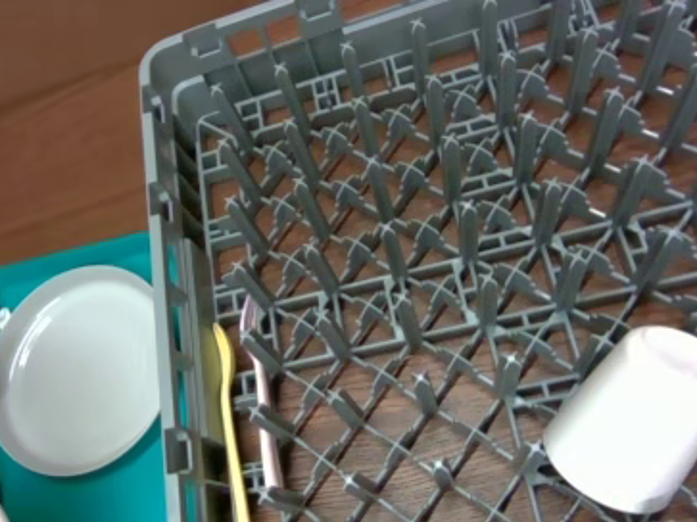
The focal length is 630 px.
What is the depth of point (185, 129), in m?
0.536
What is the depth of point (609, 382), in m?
0.334
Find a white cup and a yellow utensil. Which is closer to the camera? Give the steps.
White cup: pixel (630, 430), depth: about 32.8 cm
Yellow utensil: pixel (219, 334), depth: about 47.8 cm
Compare the depths: 32.8 < 47.8
Answer: white cup
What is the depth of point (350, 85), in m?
0.500
